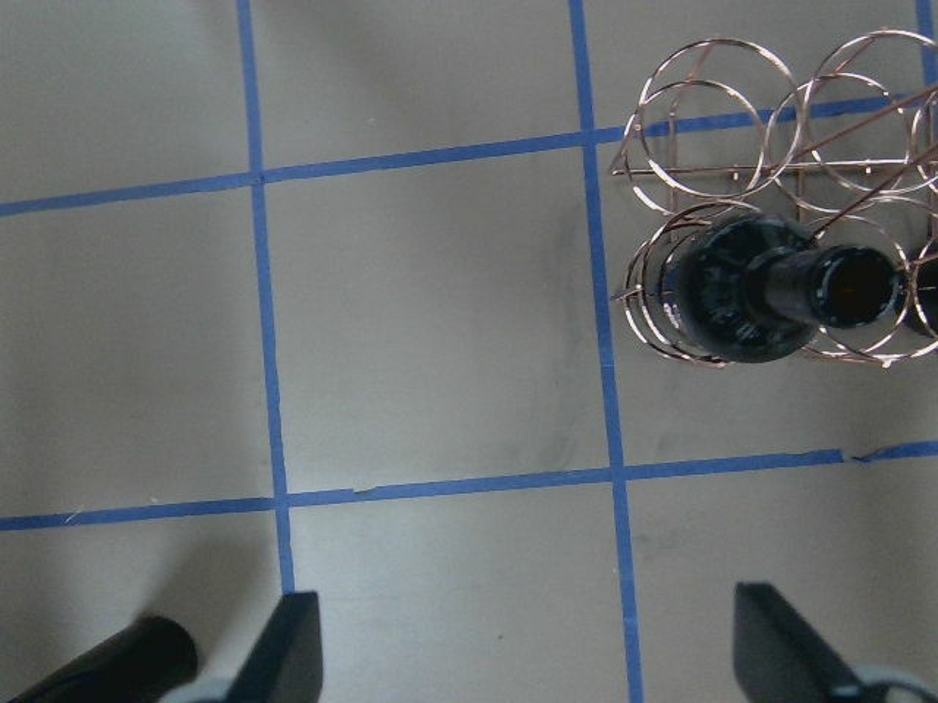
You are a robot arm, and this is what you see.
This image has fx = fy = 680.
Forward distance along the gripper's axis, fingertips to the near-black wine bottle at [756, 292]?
5 in
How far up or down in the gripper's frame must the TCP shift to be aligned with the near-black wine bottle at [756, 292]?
up by 3 in
